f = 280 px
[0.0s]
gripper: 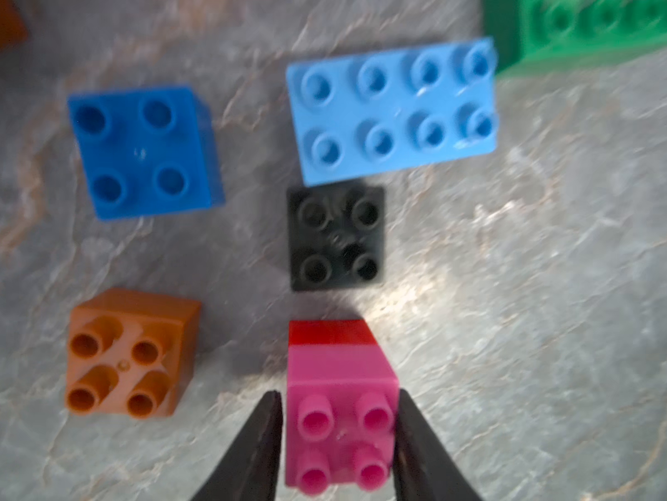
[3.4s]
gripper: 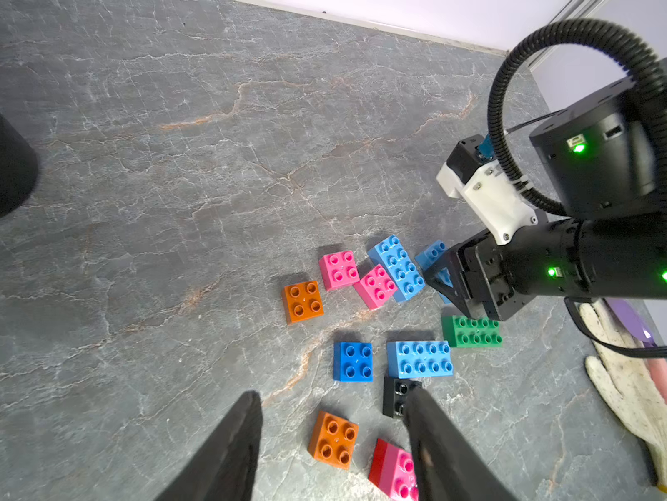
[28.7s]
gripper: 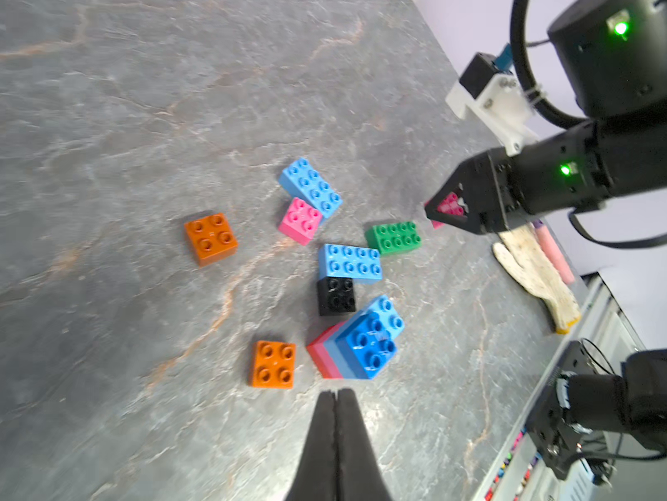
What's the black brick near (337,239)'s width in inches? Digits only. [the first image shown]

1.2

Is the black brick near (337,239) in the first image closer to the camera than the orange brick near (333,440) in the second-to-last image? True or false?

true

